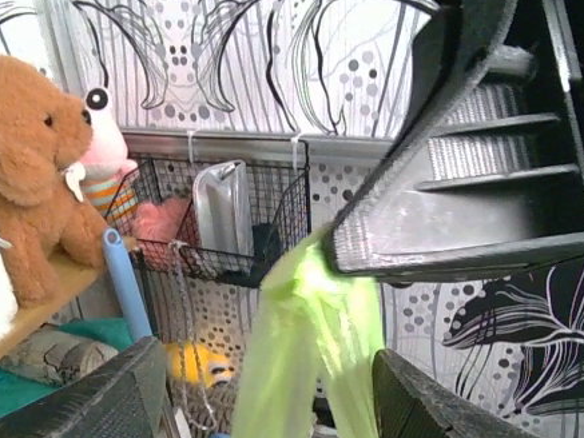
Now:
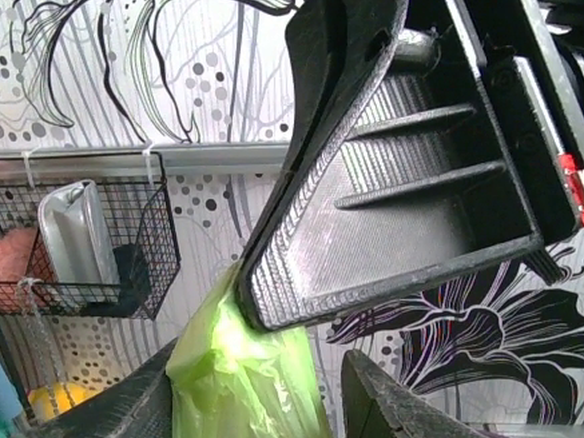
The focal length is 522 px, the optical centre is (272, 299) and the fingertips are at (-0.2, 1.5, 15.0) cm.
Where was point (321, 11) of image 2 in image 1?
[442, 26]
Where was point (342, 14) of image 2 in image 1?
[458, 30]
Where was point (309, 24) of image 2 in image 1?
[432, 37]
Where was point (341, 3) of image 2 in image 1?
[460, 20]
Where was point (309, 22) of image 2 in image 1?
[432, 34]
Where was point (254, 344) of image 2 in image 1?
[329, 281]
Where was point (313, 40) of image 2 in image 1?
[432, 50]
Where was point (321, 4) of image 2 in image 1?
[442, 21]
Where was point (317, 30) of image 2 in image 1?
[437, 42]
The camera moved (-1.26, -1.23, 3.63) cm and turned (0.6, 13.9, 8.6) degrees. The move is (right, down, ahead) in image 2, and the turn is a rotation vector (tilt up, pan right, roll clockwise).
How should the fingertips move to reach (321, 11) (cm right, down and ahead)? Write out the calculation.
In image 1: (442, 26)
Lens distortion: small
Without the rotation = (442, 26) rotated by (-0.6, -13.9, -8.6) degrees = (270, 31)
Parallax in x = 270 − 321 = -51 px
Pixels from centre = 270 − 272 = -2 px
Depth = (focal length × move right − pixels from centre × move ahead) ÷ parallax = (522 × (-1.26) − (-2) × 3.63) ÷ (-51) = (-657.72 − (-7.26)) ÷ (-51) = -650.46 ÷ (-51) = 12.8 cm
Right of the camera = (x − centre x) × depth ÷ focal length = (321 − 272) × 12.8 ÷ 522 = 1.2 cm
Down from the camera = (y − centre y) × depth ÷ focal length = (11 − 299) × 12.8 ÷ 522 = -7.1 cm
From the fingertips = (right, down, depth) − fingertips = (1.2, -7.1, 12.8) − (-0.2, 1.5, 15.0) = (1.4, -8.6, -2.2) cm
Would closing now pinch that exact spot? no
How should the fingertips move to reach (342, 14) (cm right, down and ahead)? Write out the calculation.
In image 1: (458, 30)
Lens distortion: small
Without the rotation = (458, 30) rotated by (-0.6, -13.9, -8.6) degrees = (285, 34)
Parallax in x = 285 − 342 = -57 px
Pixels from centre = 285 − 272 = 13 px
Depth = (focal length × move right − pixels from centre × move ahead) ÷ parallax = (522 × (-1.26) − 13 × 3.63) ÷ (-57) = (-657.72 − 47.19) ÷ (-57) = -704.91 ÷ (-57) = 12.4 cm
Right of the camera = (x − centre x) × depth ÷ focal length = (342 − 272) × 12.4 ÷ 522 = 1.7 cm
Down from the camera = (y − centre y) × depth ÷ focal length = (14 − 299) × 12.4 ÷ 522 = -6.8 cm
From the fingertips = (right, down, depth) − fingertips = (1.7, -6.8, 12.4) − (-0.2, 1.5, 15.0) = (1.9, -8.3, -2.6) cm
Would closing now pinch that exact spot? no
